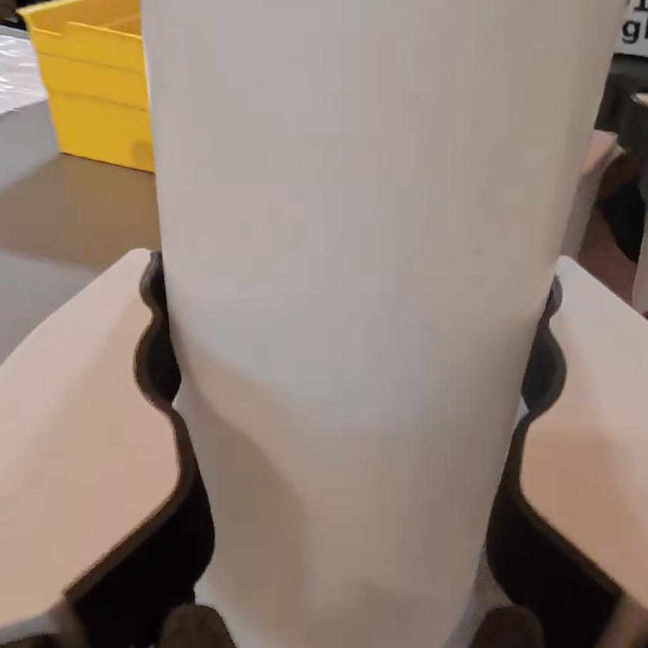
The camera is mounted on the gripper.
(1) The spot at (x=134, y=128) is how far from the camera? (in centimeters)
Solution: 45 centimeters
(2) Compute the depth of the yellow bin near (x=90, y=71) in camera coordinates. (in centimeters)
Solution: 43 centimeters
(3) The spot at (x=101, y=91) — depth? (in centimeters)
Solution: 44 centimeters
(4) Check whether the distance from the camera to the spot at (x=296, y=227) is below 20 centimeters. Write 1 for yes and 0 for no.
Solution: 1
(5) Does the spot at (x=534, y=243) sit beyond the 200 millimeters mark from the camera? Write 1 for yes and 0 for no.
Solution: 0
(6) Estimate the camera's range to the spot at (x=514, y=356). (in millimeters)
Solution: 103 millimeters
